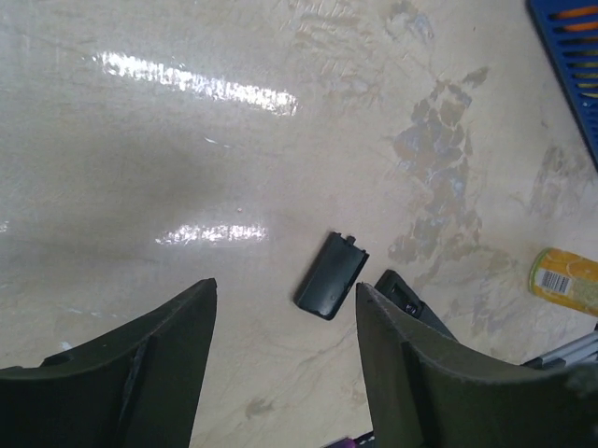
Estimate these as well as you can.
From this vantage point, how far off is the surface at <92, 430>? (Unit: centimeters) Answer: Somewhere near 6.0 cm.
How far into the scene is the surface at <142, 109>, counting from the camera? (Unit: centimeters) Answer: I'd say 16.6 cm.
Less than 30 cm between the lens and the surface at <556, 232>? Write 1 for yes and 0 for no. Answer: 0
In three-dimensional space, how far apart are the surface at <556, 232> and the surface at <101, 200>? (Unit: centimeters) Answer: It comes to 50.3 cm.
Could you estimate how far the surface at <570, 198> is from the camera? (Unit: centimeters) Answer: I'd estimate 45.0 cm.
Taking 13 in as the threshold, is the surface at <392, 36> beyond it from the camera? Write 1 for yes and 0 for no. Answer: 0
